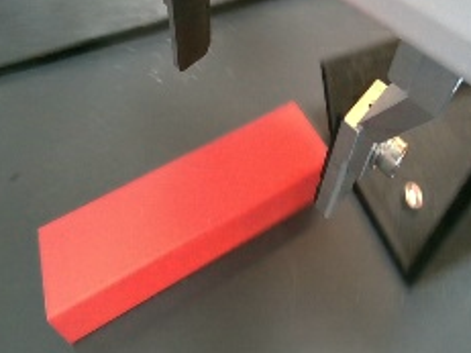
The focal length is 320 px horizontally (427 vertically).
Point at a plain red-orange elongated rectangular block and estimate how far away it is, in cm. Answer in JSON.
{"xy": [111, 254], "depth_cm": 15.0}
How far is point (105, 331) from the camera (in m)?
0.16
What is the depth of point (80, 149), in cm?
21.7
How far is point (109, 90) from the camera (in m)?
0.25
